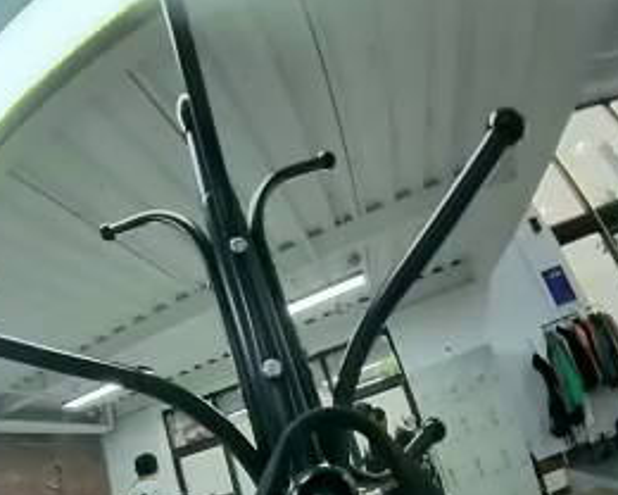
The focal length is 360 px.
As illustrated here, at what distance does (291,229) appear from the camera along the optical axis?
2.620m

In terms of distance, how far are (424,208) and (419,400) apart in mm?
1867

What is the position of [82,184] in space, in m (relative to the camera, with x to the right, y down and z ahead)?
(-1.081, -0.372, 1.605)

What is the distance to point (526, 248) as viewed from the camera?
425.7 centimetres

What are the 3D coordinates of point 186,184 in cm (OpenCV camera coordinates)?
(-64.0, -36.1, 191.9)

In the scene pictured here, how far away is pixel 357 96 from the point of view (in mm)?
1885

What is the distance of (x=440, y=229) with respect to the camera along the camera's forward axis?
0.207m

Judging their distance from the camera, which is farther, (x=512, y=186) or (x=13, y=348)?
(x=512, y=186)

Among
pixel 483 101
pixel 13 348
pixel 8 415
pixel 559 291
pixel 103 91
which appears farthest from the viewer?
pixel 559 291

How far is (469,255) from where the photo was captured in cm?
405.9

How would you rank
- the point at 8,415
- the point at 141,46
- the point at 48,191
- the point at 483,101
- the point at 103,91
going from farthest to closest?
the point at 8,415, the point at 483,101, the point at 48,191, the point at 103,91, the point at 141,46

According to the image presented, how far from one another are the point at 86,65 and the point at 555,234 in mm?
4965

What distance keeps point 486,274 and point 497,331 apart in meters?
0.645

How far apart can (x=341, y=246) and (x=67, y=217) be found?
6.015 ft

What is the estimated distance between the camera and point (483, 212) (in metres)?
3.269

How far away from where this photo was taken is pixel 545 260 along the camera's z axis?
13.657ft

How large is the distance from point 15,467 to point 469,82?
5.162 meters

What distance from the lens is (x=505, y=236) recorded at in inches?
135.59

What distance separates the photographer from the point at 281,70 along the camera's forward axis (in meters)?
1.617

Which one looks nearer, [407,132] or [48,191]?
[48,191]

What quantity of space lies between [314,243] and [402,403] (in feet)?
6.927

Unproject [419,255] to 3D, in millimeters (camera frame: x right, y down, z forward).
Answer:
(62, 3, 208)

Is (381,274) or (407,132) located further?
(381,274)
